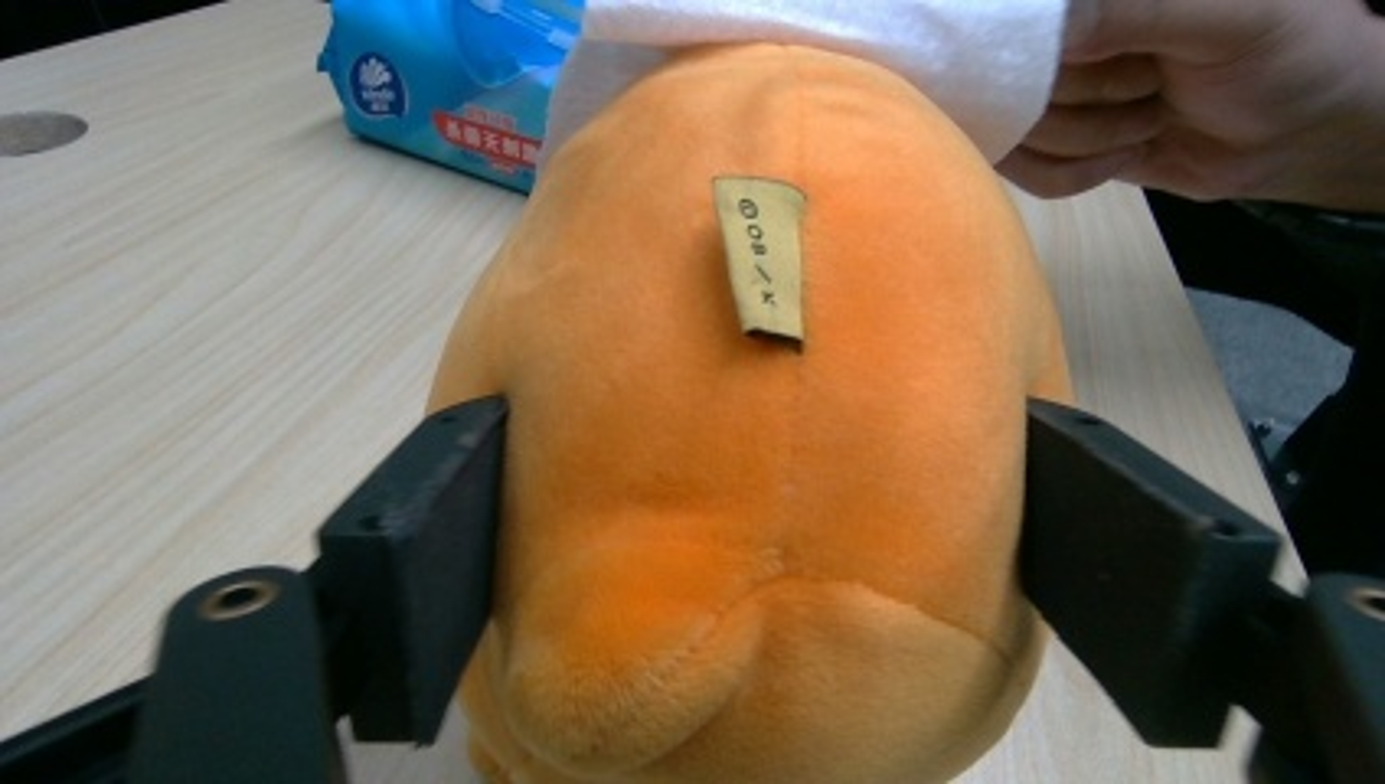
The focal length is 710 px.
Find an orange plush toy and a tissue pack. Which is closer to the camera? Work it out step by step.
Orange plush toy: at (756, 325), depth ~ 7.3 cm
Tissue pack: at (445, 66), depth ~ 29.1 cm
Comparison: 7.3 < 29.1
Closer: orange plush toy
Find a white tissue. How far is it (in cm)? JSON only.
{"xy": [968, 47], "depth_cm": 12.1}
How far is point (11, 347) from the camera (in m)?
0.216
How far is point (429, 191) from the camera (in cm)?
31.3
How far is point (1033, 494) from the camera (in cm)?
8.6
